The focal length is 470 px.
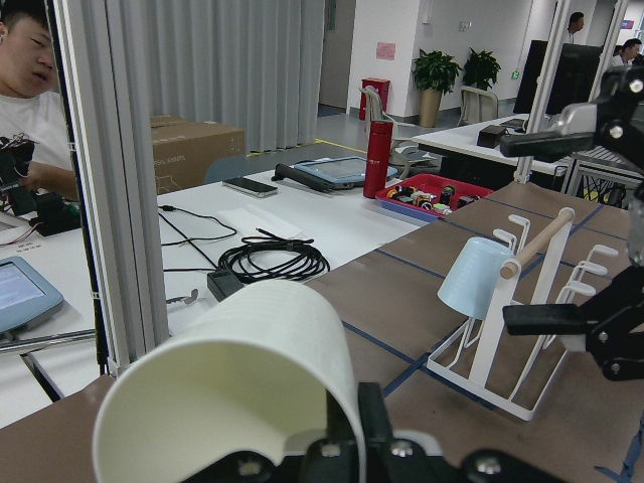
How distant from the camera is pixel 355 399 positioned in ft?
0.46

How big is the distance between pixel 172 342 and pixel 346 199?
124.5cm

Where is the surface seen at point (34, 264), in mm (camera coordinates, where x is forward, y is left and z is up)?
(908, 565, -40)

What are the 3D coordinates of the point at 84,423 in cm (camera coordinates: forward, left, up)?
(47.2, 24.4, -18.2)

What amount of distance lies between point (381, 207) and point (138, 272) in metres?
0.92

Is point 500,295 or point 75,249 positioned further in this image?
point 75,249

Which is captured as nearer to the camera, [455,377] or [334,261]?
[455,377]

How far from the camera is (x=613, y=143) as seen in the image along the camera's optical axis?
297mm

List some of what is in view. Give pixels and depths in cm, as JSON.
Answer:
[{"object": "cup", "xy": [230, 404], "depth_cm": 19.3}]

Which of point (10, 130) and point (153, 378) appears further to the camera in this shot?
point (10, 130)

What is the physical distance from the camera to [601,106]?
0.980ft

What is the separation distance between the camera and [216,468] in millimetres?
105

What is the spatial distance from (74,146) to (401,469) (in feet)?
1.40

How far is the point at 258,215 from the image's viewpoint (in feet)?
3.93

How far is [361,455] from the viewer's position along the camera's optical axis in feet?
0.39

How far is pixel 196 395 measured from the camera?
0.18 meters

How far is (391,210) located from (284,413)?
1.13 meters

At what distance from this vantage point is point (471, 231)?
1015mm
